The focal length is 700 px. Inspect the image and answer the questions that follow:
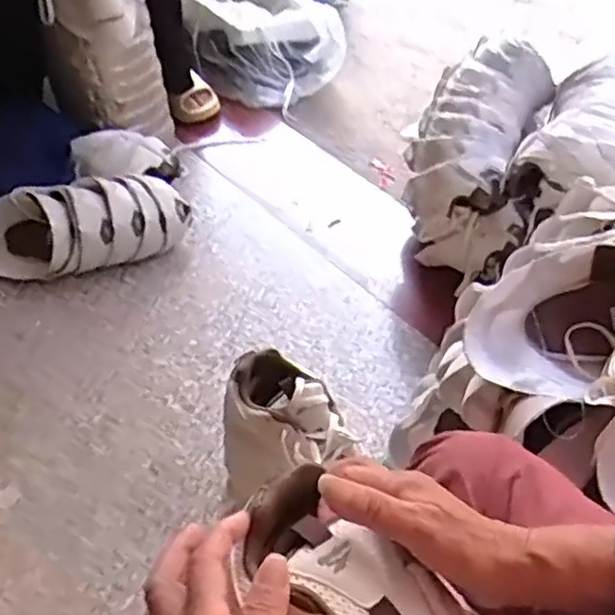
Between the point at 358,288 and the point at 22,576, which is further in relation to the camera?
the point at 358,288

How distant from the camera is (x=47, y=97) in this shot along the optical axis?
1494mm

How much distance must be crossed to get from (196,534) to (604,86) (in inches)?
40.61

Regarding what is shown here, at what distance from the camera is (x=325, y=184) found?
1562 mm

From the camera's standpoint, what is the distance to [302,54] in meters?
1.743

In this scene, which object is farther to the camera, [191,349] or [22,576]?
[191,349]

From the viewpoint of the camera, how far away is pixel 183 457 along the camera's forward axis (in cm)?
99.9

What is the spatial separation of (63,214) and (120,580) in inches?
24.31

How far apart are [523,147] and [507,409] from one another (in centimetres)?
43.9

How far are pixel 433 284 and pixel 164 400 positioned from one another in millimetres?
501

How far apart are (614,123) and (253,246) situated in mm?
658

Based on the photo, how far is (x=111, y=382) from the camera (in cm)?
109.6

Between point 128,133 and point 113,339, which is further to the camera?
point 128,133

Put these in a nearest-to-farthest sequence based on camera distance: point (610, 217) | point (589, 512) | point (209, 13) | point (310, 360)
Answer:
point (589, 512), point (610, 217), point (310, 360), point (209, 13)

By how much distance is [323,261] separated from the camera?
4.199 ft

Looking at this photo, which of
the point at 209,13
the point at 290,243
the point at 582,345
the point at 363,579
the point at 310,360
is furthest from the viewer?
the point at 209,13

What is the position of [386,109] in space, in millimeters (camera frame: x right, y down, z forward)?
(216, -532, 1894)

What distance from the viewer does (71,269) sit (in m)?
1.247

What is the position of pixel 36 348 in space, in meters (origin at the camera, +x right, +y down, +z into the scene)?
(-0.420, 0.065, 1.137)

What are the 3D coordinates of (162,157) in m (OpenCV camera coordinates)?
(-0.274, -0.286, 1.383)

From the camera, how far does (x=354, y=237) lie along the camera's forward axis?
149.4cm

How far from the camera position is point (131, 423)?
103.9cm

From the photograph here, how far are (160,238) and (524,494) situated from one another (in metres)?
0.924
